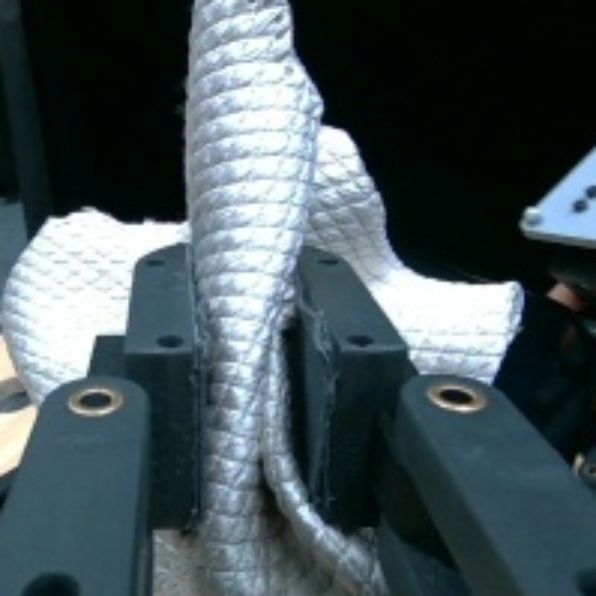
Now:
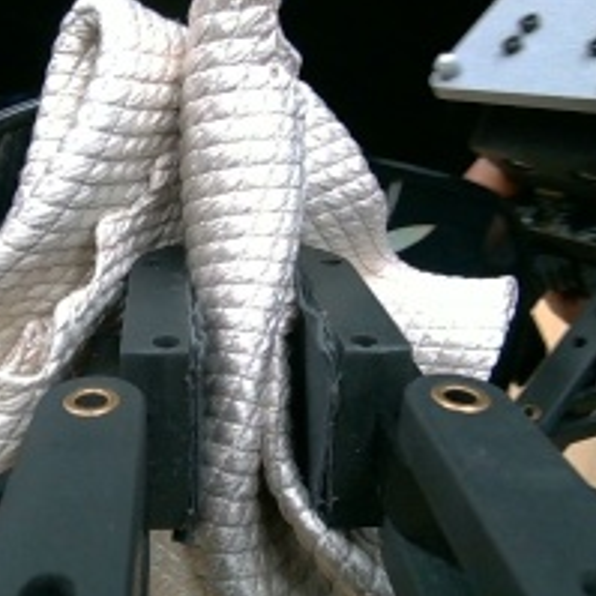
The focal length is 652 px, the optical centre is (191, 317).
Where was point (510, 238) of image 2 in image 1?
[579, 342]
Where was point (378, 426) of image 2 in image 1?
on the gripper
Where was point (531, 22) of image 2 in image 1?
[594, 191]
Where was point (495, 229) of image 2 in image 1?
[568, 335]
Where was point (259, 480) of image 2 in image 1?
moved
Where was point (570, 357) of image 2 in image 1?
out of view
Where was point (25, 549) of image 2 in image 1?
on the gripper
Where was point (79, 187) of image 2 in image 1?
hidden
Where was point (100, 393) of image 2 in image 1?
on the gripper
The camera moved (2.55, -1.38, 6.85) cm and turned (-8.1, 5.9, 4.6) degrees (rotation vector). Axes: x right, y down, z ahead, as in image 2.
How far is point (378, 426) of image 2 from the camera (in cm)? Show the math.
In image 1: it moves with the camera, so can't triangulate
Depth by eye ≈ 8.2 cm
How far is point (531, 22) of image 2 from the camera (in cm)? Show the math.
In image 1: (594, 191)
Lens distortion: small
With the camera's turn undone = (594, 191) rotated by (8.1, -5.9, -4.6) degrees = (506, 73)
Shift in y = 73 - 22 = 51 px
Pixels from centre = 73 - 317 = -244 px
Depth = (focal length * move down - pixels from centre * move ahead) / shift = (652 * (-1.38) - (-244) * 6.85) / 51 = (-899.76 - (-1671.4)) / 51 = 771.64 / 51 = 15.1 cm
